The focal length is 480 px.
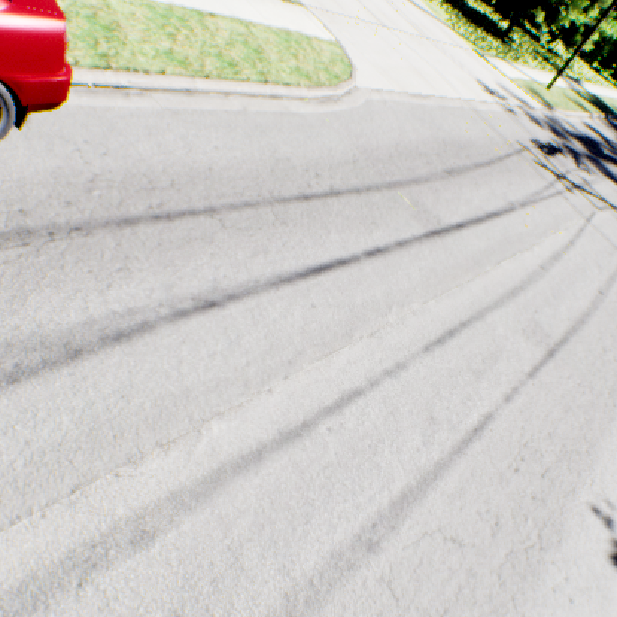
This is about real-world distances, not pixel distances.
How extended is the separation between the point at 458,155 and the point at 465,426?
24.7ft

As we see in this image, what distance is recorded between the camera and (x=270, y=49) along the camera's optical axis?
374 inches

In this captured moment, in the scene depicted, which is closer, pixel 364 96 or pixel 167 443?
pixel 167 443

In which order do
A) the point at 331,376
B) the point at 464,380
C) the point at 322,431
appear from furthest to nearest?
1. the point at 464,380
2. the point at 331,376
3. the point at 322,431

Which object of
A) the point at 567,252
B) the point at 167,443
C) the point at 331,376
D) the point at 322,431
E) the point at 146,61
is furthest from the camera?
the point at 567,252

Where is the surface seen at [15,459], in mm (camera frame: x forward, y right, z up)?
(3219, -1878, -1002)

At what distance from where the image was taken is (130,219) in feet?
17.0

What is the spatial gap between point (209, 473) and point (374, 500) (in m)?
1.47

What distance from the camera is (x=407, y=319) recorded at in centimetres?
603

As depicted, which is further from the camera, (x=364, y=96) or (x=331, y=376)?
(x=364, y=96)

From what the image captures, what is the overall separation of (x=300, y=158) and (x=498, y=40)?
20.6 m

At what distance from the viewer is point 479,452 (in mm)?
4970

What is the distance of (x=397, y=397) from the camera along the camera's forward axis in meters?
5.02

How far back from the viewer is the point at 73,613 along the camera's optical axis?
2.74m

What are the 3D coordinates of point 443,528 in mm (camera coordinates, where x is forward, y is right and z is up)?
(4111, 1261, -2056)

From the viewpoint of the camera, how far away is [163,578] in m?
3.02

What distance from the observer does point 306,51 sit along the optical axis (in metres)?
10.3

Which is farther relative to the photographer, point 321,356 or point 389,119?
point 389,119

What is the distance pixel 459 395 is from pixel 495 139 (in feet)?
32.4

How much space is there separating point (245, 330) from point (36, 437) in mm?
1987

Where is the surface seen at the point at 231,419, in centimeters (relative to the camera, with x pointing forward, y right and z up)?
(404, -63, -96)

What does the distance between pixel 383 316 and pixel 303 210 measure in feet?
6.12

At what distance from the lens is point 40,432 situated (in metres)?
3.39
